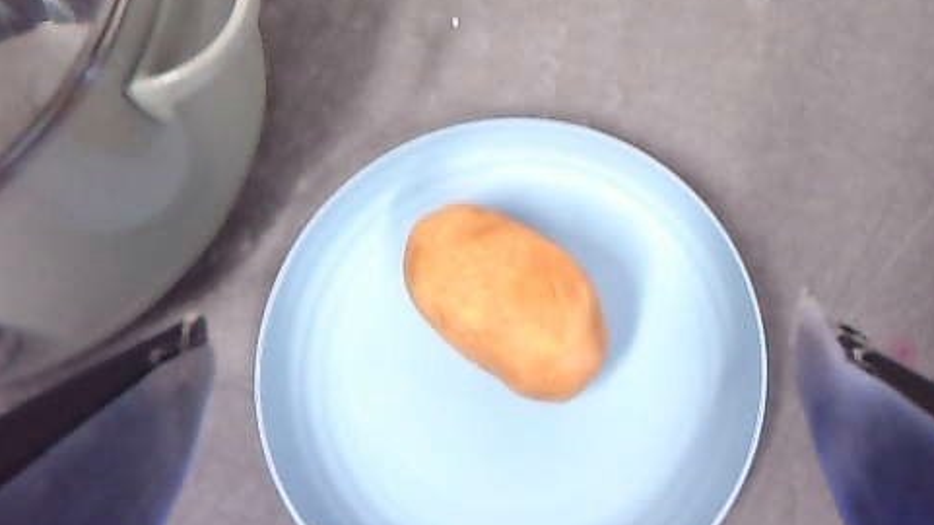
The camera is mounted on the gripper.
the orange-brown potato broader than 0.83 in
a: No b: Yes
b: Yes
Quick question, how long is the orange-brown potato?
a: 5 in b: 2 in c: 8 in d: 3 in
d: 3 in
